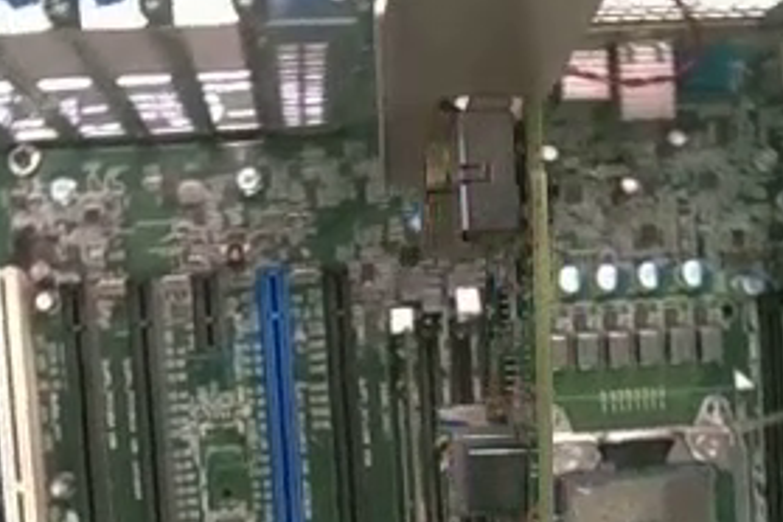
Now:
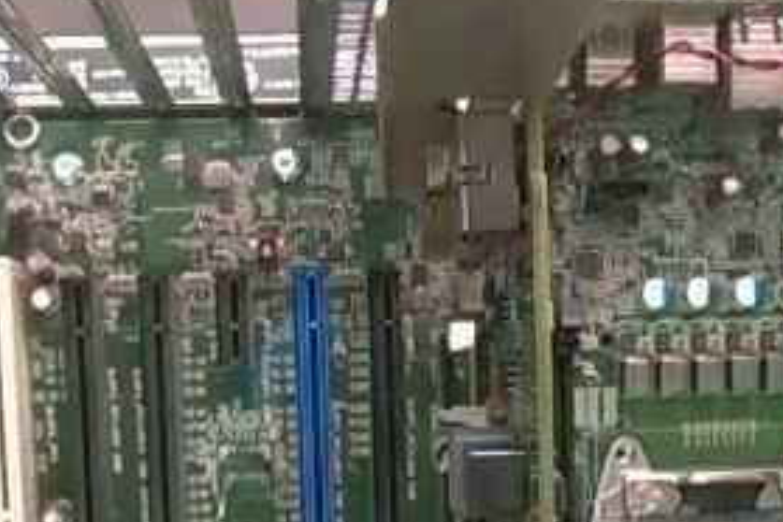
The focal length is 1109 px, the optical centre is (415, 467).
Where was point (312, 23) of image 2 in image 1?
[258, 64]
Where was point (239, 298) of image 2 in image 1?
[212, 296]
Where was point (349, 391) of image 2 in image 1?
[309, 372]
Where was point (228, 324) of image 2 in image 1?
[203, 318]
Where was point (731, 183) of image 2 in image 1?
[629, 183]
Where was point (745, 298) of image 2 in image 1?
[648, 281]
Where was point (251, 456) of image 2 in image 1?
[227, 430]
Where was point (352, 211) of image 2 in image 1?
[307, 219]
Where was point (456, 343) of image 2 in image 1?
[396, 328]
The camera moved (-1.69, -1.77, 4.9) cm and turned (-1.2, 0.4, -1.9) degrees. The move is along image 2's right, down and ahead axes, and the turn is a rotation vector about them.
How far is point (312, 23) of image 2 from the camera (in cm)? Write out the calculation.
In image 1: (258, 64)
Lens distortion: small
With the camera's turn undone = (258, 64) rotated by (1.2, -0.4, 1.9) degrees = (263, 32)
Shift in x = 263 - 312 = -49 px
Pixels from centre = 263 - 415 = -152 px
Depth = (focal length * move right - pixels from centre * move ahead) / shift = (1109 * (-1.69) - (-152) * 4.9) / (-49) = (-1874.21 - (-744.8)) / (-49) = -1129.41 / (-49) = 23.0 cm
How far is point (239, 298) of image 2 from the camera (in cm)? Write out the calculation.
In image 1: (212, 296)
Lens distortion: small
With the camera's turn undone = (212, 296) rotated by (1.2, -0.4, 1.9) degrees = (209, 265)
Shift in y = 265 - 298 = -33 px
Pixels from centre = 265 - 467 = -202 px
Depth = (focal length * move down - pixels from centre * move ahead) / shift = (1109 * (-1.77) - (-202) * 4.9) / (-33) = (-1962.93 - (-989.8)) / (-33) = -973.13 / (-33) = 29.5 cm
